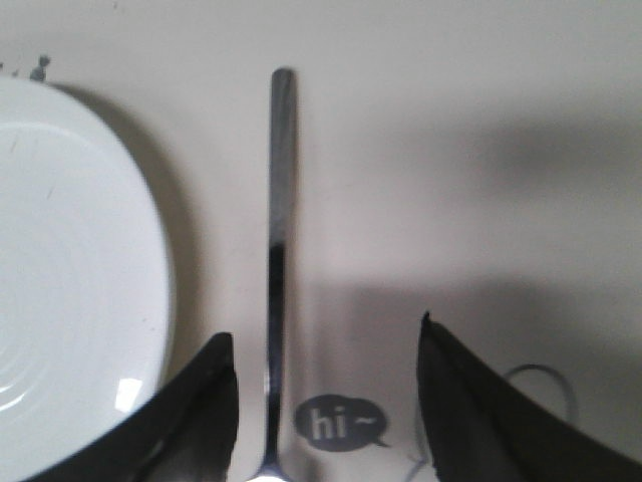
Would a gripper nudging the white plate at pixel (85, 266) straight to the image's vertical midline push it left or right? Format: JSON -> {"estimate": "right"}
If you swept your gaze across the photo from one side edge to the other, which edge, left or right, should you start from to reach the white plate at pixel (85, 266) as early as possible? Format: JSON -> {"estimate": "left"}
